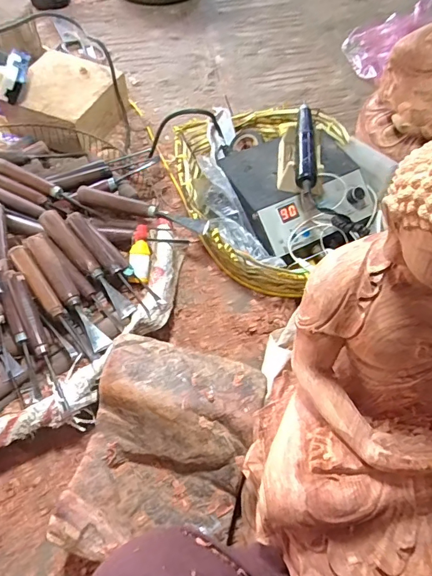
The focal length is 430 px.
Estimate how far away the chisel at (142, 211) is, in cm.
58.3
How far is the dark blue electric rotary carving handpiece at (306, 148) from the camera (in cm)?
56.6
